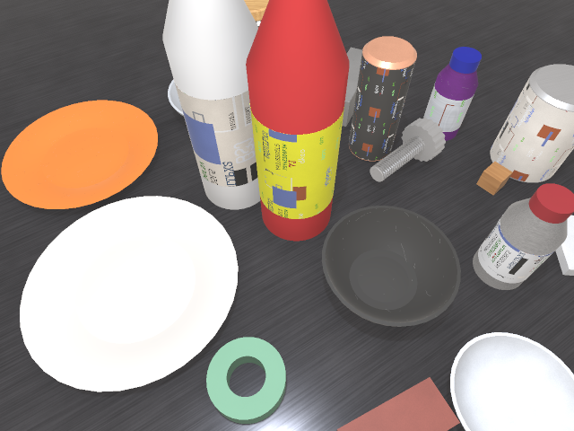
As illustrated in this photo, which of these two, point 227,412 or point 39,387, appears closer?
point 227,412

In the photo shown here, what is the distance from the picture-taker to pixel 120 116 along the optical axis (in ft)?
1.74

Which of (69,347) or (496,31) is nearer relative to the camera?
(69,347)

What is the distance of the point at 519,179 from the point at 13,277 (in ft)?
1.81

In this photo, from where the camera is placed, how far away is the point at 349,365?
35.4cm

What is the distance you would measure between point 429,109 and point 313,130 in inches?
9.93

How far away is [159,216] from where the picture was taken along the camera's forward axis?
1.429 ft

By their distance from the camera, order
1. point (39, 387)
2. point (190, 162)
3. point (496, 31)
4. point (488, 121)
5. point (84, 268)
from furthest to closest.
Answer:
point (496, 31) → point (488, 121) → point (190, 162) → point (84, 268) → point (39, 387)

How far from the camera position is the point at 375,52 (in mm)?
395

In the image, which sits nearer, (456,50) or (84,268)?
(84,268)

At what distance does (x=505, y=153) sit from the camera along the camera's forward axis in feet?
1.51

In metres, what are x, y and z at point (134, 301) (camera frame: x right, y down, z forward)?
(-0.145, 0.081, 0.387)

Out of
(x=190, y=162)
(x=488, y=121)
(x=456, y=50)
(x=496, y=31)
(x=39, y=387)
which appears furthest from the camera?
(x=496, y=31)

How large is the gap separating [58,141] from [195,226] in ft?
0.78

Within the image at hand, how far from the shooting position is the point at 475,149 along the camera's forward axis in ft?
1.65

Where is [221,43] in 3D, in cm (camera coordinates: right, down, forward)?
(-4.8, -12.6, 29.9)

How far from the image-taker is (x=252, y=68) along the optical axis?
0.940ft

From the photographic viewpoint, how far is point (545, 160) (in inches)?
17.14

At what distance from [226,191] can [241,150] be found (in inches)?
2.41

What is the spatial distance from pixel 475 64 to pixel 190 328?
0.39 meters

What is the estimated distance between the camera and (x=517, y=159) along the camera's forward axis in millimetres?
449

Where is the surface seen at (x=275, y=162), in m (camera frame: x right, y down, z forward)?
(-0.009, -0.044, 0.338)

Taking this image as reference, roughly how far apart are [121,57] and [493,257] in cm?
58.1
